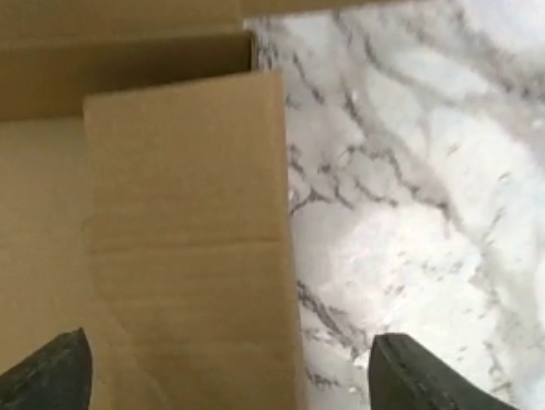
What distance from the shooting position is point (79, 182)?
21.1 centimetres

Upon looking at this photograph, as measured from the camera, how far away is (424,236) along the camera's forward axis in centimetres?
22.1

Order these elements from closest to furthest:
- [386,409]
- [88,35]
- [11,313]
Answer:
[386,409]
[88,35]
[11,313]

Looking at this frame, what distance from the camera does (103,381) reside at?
8.32 inches

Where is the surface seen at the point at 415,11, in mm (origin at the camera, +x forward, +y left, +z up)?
(221, -43, 57)

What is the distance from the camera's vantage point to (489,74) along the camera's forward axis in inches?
8.77

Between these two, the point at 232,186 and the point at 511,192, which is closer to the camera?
the point at 232,186

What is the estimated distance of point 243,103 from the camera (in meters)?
0.148

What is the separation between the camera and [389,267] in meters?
0.220

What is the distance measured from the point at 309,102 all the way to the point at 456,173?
0.050 meters

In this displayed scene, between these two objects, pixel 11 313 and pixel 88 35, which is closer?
pixel 88 35

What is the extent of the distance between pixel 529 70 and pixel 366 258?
0.248 feet

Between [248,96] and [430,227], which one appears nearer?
[248,96]

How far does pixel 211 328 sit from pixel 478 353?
0.104 m

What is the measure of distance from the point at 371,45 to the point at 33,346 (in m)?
0.135

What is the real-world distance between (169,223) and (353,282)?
8.3cm

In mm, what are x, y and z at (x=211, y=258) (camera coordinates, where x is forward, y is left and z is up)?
(153, 13, -11)

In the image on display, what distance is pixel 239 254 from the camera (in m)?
0.152

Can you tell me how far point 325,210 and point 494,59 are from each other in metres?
0.069

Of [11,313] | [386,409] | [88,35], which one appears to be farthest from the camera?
[11,313]

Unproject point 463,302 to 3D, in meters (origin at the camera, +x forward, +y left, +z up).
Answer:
(0.222, -0.059, -0.030)

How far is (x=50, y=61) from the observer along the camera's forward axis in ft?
0.552

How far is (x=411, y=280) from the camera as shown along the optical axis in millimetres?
221
